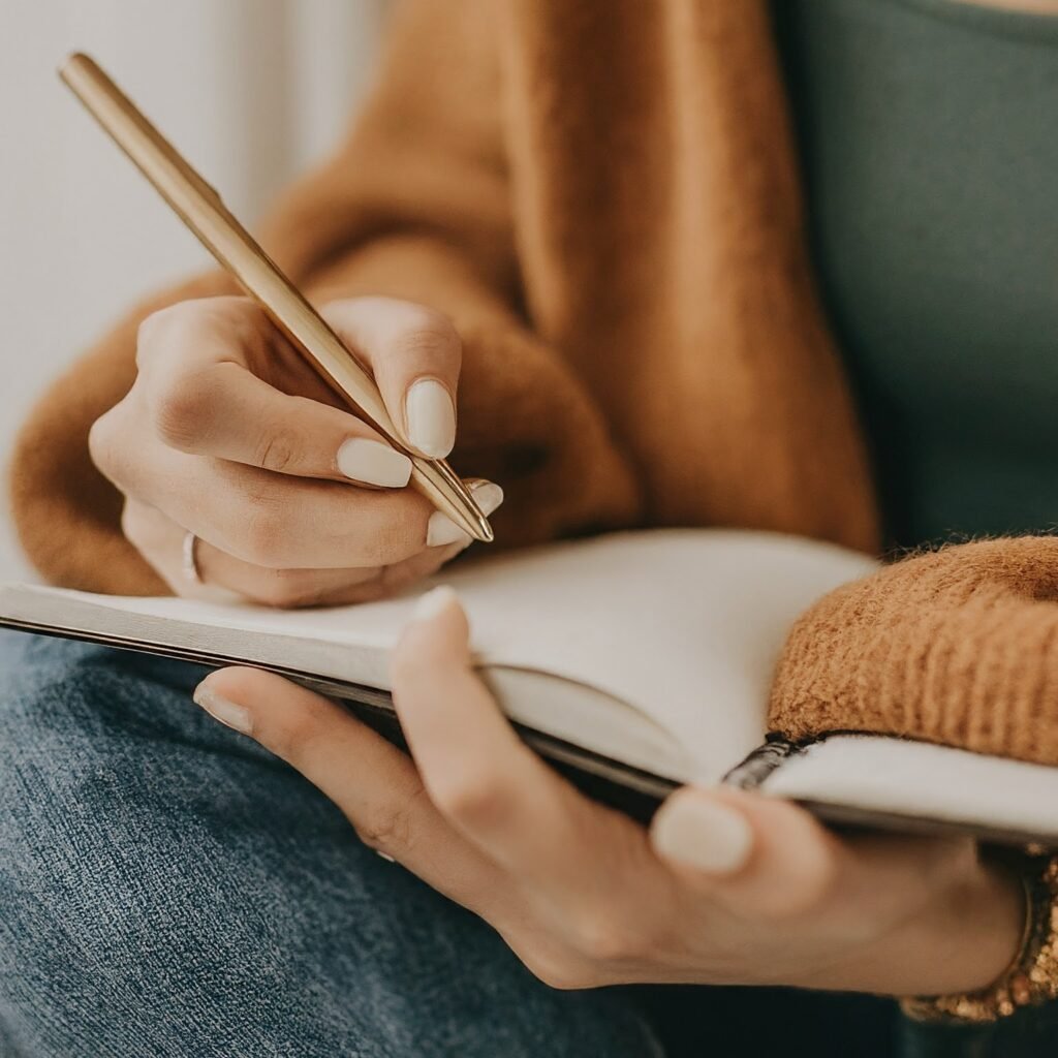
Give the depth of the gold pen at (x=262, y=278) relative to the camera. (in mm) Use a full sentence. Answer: From the lens, the gold pen at (x=262, y=278) is about 310 millimeters away.
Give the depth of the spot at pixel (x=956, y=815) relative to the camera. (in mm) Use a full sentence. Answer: From the lens, the spot at pixel (x=956, y=815) is about 246 millimeters away.
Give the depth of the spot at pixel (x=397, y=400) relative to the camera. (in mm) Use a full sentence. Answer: From the lens, the spot at pixel (x=397, y=400) is about 304 millimeters away.
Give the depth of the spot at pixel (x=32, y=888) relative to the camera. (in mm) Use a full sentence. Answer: From the lens, the spot at pixel (x=32, y=888) is about 310 millimeters away.
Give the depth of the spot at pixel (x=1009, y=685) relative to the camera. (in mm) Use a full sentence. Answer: From the lens, the spot at pixel (x=1009, y=685) is about 259 millimeters away.
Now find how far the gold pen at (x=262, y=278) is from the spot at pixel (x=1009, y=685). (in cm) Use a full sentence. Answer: The distance separating the spot at pixel (x=1009, y=685) and the gold pen at (x=262, y=278) is roughly 16.4 centimeters.
